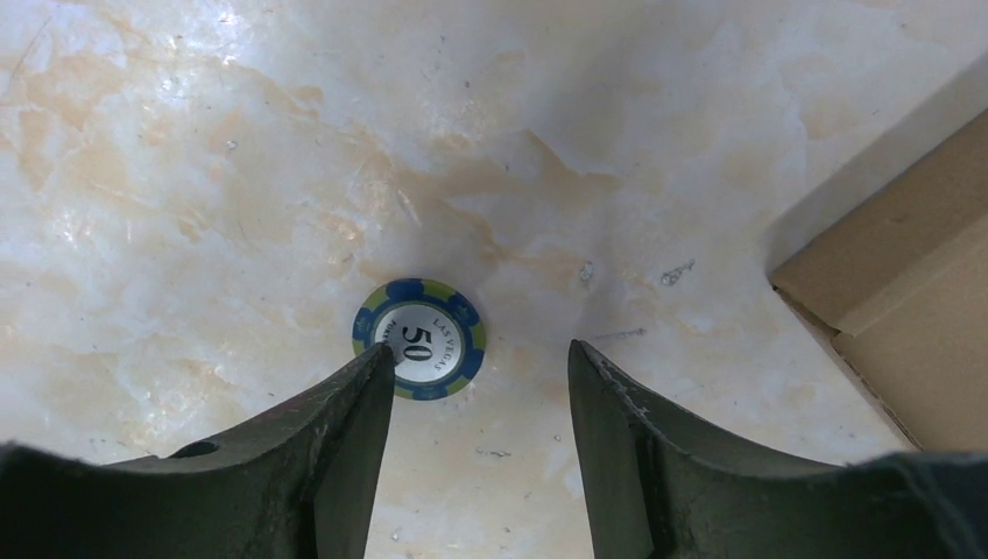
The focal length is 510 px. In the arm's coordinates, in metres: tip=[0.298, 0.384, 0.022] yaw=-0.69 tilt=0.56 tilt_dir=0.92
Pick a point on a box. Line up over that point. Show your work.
Box: pixel (883, 282)
Spot straight below the gripper: (481, 347)
Gap right in the image ≈ 0.090 m
Gap up in the image ≈ 0.033 m
Image right, in the arm's axes = (cos(yaw), sin(yaw)) = (cos(-0.69), sin(-0.69)) = (0.771, -0.637)
Image up, in the arm's axes = (-sin(yaw), cos(yaw)) = (0.637, 0.771)
Move = gap right · image right + gap up · image up = 0.090 · (0.771, -0.637) + 0.033 · (0.637, 0.771) = (0.090, -0.032) m
Goal = tip + move = (0.298, 0.384) + (0.090, -0.032) = (0.388, 0.352) m
Distance to move = √(0.090² + (-0.032)²) = 0.096 m
Already lined up (within 0.02 m)? 0.096 ≥ 0.02, so no
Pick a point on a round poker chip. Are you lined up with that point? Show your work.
Round poker chip: pixel (416, 315)
Spot straight below the gripper: (481, 347)
Gap right in the image ≈ -0.019 m
Gap up in the image ≈ 0.010 m
Image right, in the arm's axes = (cos(yaw), sin(yaw)) = (cos(-0.69), sin(-0.69)) = (0.771, -0.637)
Image up, in the arm's axes = (-sin(yaw), cos(yaw)) = (0.637, 0.771)
Move = gap right · image right + gap up · image up = -0.019 · (0.771, -0.637) + 0.010 · (0.637, 0.771) = (-0.008, 0.020) m
Goal = tip + move = (0.298, 0.384) + (-0.008, 0.020) = (0.290, 0.404) m
Distance to move = √((-0.008)² + 0.020²) = 0.022 m
Lined up (within 0.02 m)? 0.022 ≥ 0.02, so no
